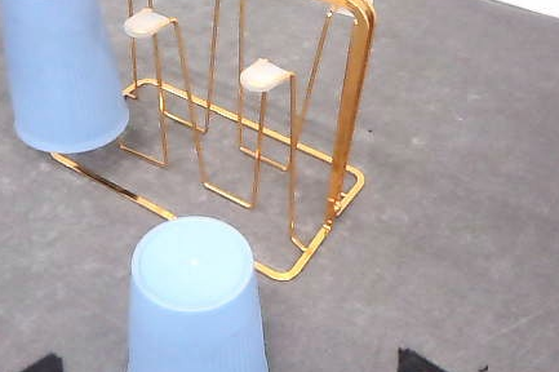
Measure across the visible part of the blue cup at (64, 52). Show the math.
Actual size ≈ 6.6 cm
Endpoints: (7, 62), (109, 46)
Size in the image = √((109 − 7)² + (62 − 46)²) = 103 px
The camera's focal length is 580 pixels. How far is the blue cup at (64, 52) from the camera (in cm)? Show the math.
Distance from the camera = focal length × actual size ÷ size in the image = 580 × 6.6 ÷ 103 = 37.2 cm
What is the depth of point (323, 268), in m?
0.402
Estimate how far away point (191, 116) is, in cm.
41.2
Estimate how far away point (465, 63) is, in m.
0.563
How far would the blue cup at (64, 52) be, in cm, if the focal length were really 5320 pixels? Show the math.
Distance from the camera = focal length × actual size ÷ size in the image = 5320 × 6.6 ÷ 103 = 340.9 cm
